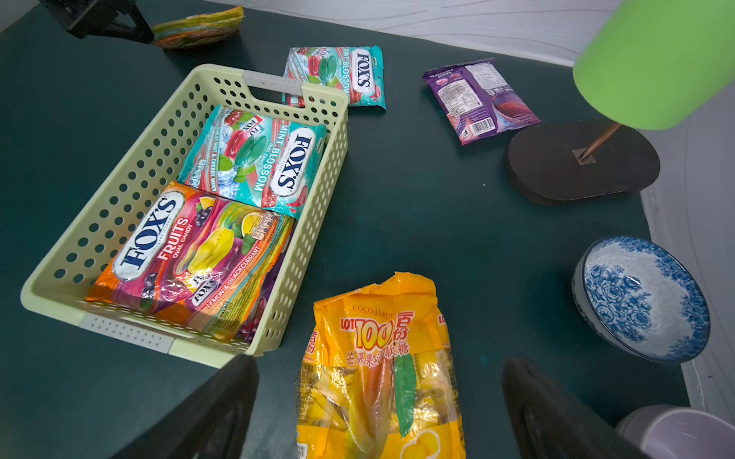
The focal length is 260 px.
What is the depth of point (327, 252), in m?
0.330
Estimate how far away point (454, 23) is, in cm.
47.6
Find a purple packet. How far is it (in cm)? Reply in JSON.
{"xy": [483, 107], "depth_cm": 41.5}
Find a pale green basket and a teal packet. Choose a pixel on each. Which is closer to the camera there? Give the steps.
Pale green basket: pixel (85, 254), depth ≈ 25.2 cm
Teal packet: pixel (253, 158), depth ≈ 33.1 cm
Compare the depths: 25.2 < 33.1
Answer: pale green basket
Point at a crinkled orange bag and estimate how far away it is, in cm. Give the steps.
Position in the image: (376, 393)
Opposite edges: (302, 365), (452, 365)
Apparent size = 452 - 302 = 150 px
Real size ≈ 13.9 cm
Distance = focal length * real size / apparent size = 260 * 13.9 / 150 = 24.1 cm
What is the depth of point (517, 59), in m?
0.507
